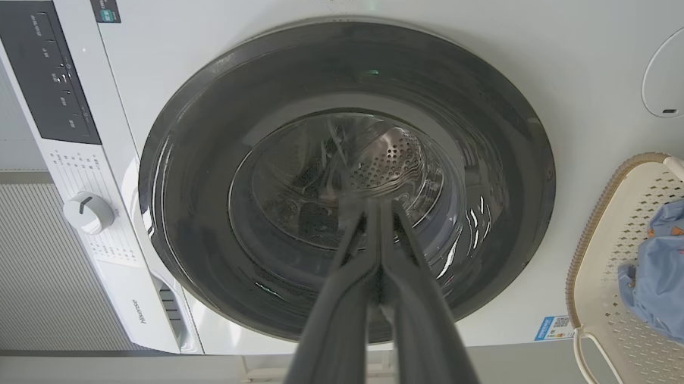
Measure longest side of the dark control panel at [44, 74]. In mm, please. 145mm
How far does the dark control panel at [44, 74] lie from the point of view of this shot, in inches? 14.4in
